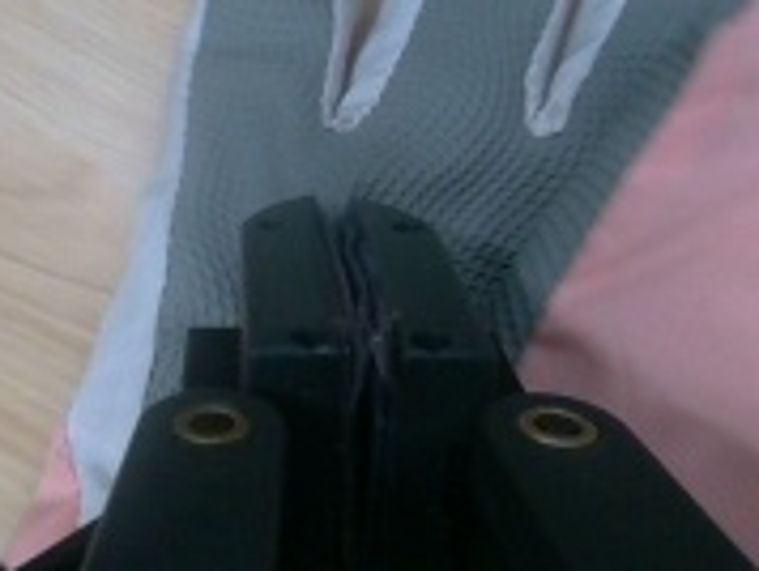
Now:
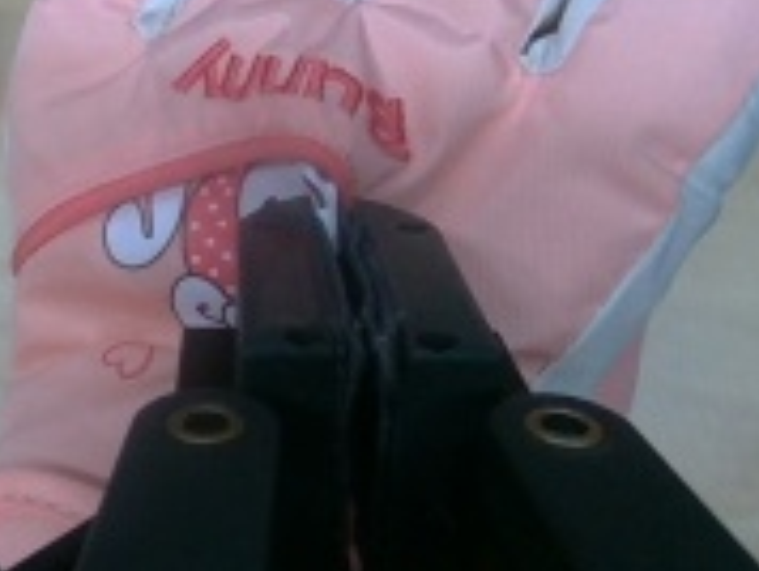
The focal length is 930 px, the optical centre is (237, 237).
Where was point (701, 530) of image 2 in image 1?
on the gripper
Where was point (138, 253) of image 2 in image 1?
out of view
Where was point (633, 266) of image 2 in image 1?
moved
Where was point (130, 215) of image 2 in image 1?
out of view
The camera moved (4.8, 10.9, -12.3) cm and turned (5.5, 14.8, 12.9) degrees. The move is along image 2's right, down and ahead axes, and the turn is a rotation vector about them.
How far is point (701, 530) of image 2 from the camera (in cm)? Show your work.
Match in image 1: it moves with the camera, so can't triangulate
Estimated depth ≈ 6.0 cm
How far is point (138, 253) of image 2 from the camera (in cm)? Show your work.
Match in image 1: out of view, so can't triangulate
Estimated depth ≈ 13.8 cm
